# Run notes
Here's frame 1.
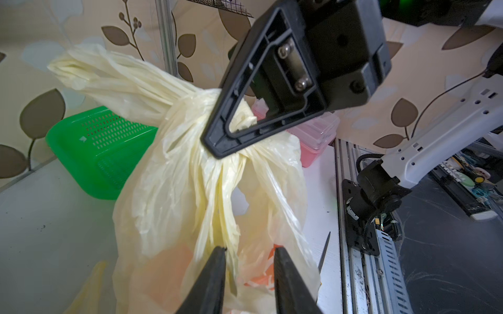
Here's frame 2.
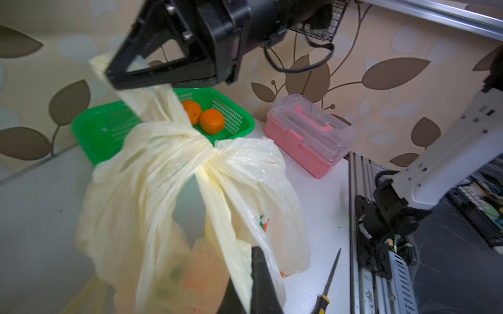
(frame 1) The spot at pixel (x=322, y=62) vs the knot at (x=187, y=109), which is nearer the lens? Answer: knot at (x=187, y=109)
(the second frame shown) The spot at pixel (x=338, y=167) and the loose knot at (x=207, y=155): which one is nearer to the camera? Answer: loose knot at (x=207, y=155)
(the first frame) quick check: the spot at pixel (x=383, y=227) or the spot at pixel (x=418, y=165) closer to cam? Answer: spot at pixel (x=418, y=165)
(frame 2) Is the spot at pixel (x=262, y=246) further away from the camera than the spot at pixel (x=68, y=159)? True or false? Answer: false
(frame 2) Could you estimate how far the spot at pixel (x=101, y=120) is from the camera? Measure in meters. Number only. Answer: 0.418
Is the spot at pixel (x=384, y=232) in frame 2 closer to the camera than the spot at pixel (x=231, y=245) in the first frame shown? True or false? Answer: false
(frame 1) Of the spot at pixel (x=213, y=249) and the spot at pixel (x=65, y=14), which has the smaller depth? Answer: spot at pixel (x=213, y=249)
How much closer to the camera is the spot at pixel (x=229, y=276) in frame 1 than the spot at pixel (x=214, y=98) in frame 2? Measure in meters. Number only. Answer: 0.497
